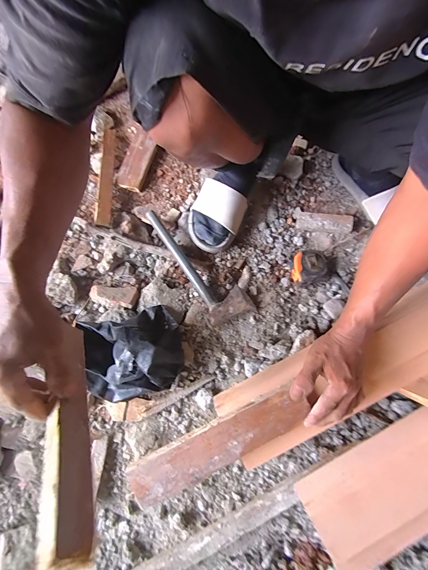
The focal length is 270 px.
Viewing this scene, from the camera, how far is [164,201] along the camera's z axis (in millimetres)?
620

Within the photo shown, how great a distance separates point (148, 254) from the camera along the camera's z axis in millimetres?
569

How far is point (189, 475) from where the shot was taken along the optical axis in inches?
14.56

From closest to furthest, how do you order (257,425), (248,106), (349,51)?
(349,51) < (248,106) < (257,425)

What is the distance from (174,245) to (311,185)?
0.351 meters

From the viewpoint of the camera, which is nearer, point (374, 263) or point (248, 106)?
point (248, 106)

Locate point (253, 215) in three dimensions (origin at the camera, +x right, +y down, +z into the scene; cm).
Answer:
(9.0, -15.9, 61.7)

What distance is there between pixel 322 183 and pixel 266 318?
1.161ft

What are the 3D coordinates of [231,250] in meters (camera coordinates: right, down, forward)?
(0.037, -0.074, 0.576)

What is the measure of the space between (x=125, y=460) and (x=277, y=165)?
0.535 metres

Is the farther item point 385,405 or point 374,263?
point 385,405

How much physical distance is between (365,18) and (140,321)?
461mm

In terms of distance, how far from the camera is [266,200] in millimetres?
621

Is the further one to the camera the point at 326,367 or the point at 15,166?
the point at 326,367

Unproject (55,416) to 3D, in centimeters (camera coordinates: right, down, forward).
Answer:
(-15.3, 12.7, 25.7)

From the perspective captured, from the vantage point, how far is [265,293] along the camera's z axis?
53.7cm

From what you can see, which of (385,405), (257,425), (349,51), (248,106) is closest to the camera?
(349,51)

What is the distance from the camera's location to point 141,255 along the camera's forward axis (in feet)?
1.858

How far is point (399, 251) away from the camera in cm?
29.6

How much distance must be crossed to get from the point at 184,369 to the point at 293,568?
334 millimetres

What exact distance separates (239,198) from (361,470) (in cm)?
49.3

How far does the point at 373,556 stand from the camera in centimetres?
33.2

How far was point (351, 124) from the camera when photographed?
0.356 m
